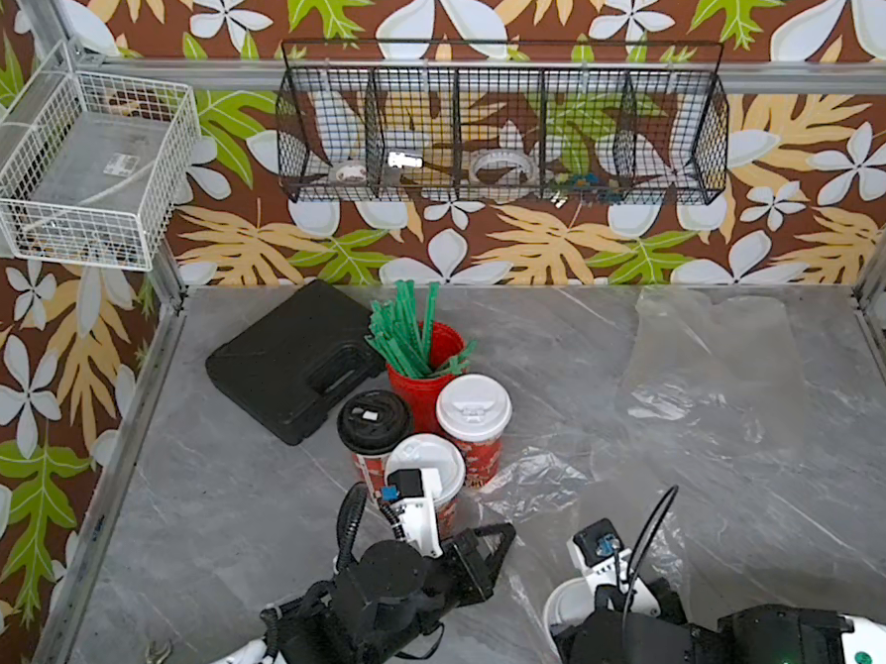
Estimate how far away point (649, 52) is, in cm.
94.0
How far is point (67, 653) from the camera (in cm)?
87.2
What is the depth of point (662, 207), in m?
1.148
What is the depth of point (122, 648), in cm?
86.2
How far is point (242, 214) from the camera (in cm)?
114.9
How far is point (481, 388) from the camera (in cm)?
88.4
